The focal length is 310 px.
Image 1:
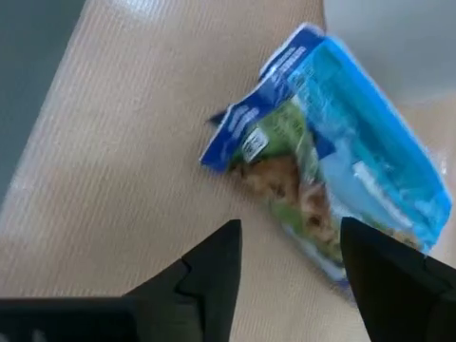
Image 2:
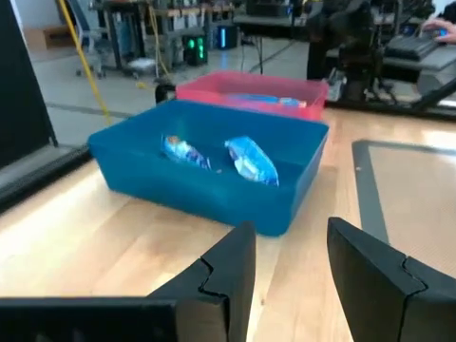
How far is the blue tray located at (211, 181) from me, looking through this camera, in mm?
300 mm
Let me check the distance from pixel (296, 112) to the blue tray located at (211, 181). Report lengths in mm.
259 mm
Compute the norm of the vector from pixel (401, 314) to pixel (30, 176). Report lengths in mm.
448 mm
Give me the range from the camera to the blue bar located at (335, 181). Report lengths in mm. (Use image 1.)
126 mm
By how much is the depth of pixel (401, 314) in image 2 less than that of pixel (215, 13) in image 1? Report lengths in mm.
76 mm
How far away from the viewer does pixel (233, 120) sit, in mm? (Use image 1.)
116 mm
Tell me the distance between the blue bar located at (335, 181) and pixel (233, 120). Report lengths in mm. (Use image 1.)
50 mm
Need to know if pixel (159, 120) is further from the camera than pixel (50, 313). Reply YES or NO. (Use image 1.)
YES
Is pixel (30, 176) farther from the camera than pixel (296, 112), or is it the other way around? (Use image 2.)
pixel (296, 112)
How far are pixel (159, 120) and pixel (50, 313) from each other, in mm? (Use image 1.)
91 mm
